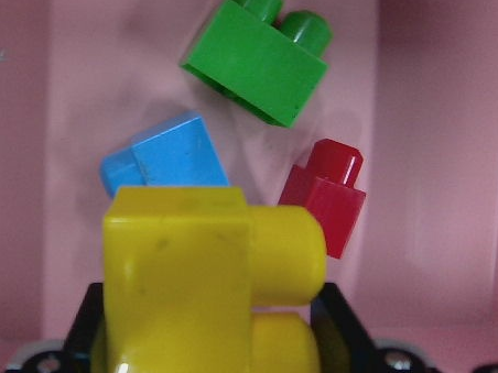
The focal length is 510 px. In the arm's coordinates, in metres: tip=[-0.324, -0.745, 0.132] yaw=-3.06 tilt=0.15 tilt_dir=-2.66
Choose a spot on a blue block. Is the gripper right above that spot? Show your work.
Blue block: at (173, 153)
Spot straight below the gripper: (217, 302)
Gap right in the picture ≈ -0.002 m
Gap up in the picture ≈ 0.036 m
Picture right, in the arm's axes = (cos(yaw), sin(yaw)) = (cos(-3.06), sin(-3.06)) = (-0.997, -0.082)
Picture up, in the arm's axes = (-sin(yaw), cos(yaw)) = (0.082, -0.997)
Move = gap right · picture right + gap up · picture up = -0.002 · (-0.997, -0.082) + 0.036 · (0.082, -0.997) = (0.005, -0.036) m
Goal = tip + move = (-0.324, -0.745) + (0.005, -0.036) = (-0.319, -0.781) m
Distance to move = √(0.005² + (-0.036)²) = 0.036 m
Lined up (within 0.02 m)? 0.036 ≥ 0.02, so no
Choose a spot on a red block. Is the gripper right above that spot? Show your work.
Red block: at (321, 186)
Spot straight below the gripper: (217, 302)
Gap right in the picture ≈ 0.075 m
Gap up in the picture ≈ 0.016 m
Picture right, in the arm's axes = (cos(yaw), sin(yaw)) = (cos(-3.06), sin(-3.06)) = (-0.997, -0.082)
Picture up, in the arm's axes = (-sin(yaw), cos(yaw)) = (0.082, -0.997)
Move = gap right · picture right + gap up · picture up = 0.075 · (-0.997, -0.082) + 0.016 · (0.082, -0.997) = (-0.073, -0.022) m
Goal = tip + move = (-0.324, -0.745) + (-0.073, -0.022) = (-0.397, -0.767) m
Distance to move = √((-0.073)² + (-0.022)²) = 0.076 m
Lined up (within 0.02 m)? 0.076 ≥ 0.02, so no
